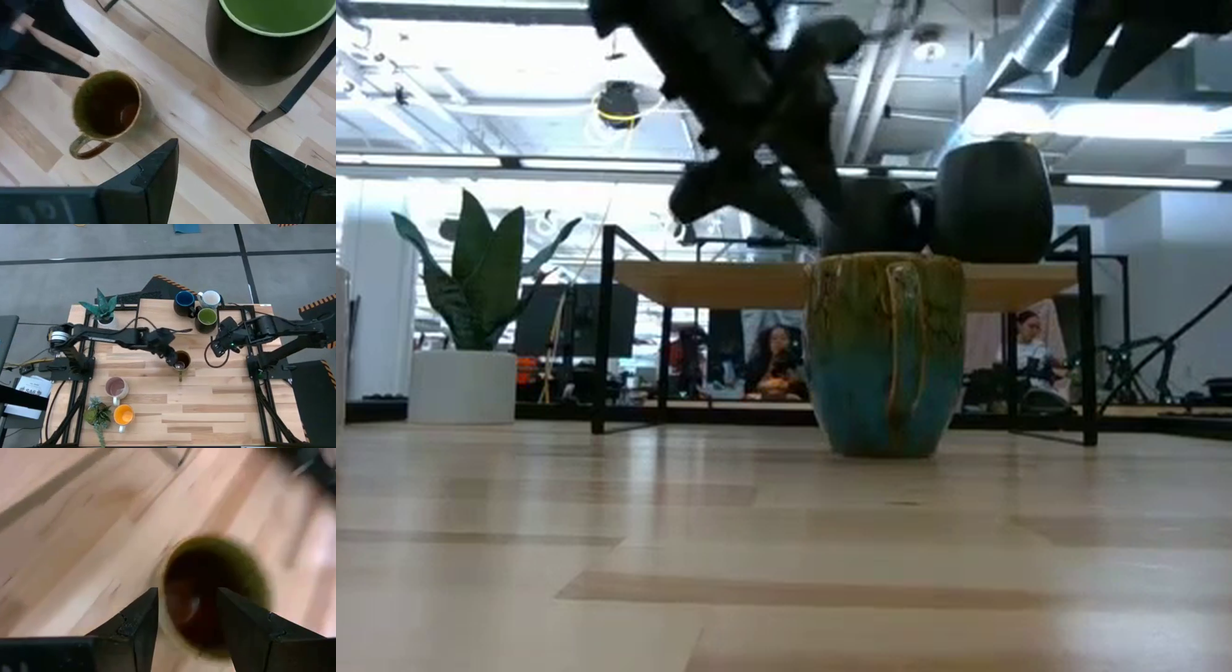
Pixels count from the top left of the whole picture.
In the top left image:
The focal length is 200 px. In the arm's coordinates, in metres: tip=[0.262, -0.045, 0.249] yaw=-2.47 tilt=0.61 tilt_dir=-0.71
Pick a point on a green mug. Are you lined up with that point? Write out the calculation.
Green mug: pixel (269, 37)
Spot straight below the gripper: (221, 158)
Gap right in the image ~ 0.034 m
Gap up in the image ~ 0.069 m
Image right, in the arm's axes = (cos(yaw), sin(yaw)) = (cos(-2.47), sin(-2.47)) = (-0.783, -0.622)
Image up, in the arm's axes = (-sin(yaw), cos(yaw)) = (0.622, -0.783)
Move = gap right * image right + gap up * image up = 0.034 * (-0.783, -0.622) + 0.069 * (0.622, -0.783) = (0.016, -0.075) m
Goal = tip + move = (0.262, -0.045) + (0.016, -0.075) = (0.278, -0.120) m
Distance to move = sqrt(0.016**2 + (-0.075)**2) = 0.077 m
Lined up (within 0.02 m)? 0.077 >= 0.02, so no
